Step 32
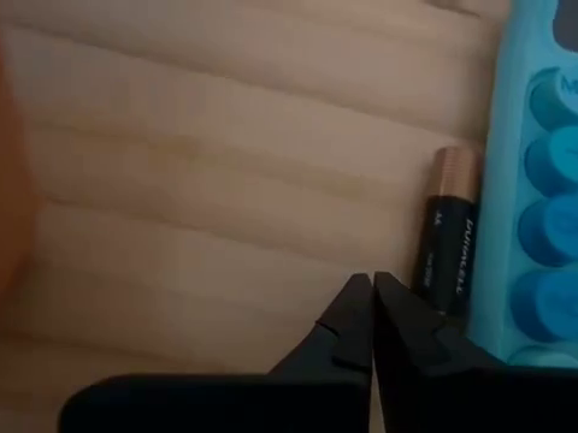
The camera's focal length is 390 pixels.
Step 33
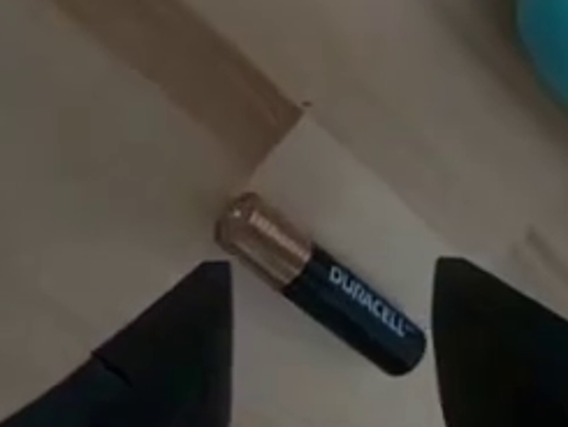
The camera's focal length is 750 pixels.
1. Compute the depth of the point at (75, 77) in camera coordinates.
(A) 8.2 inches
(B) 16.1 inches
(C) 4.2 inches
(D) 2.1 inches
C
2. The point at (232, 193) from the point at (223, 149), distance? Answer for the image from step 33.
0.3 inches
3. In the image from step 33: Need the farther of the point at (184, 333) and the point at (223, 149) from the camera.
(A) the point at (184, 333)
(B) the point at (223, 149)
B
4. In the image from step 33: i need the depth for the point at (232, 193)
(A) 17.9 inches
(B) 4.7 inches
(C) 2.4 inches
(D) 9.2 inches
B
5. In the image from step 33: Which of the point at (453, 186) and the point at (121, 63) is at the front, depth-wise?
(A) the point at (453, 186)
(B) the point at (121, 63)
B
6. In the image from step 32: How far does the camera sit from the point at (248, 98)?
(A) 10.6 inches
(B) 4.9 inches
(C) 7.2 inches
B
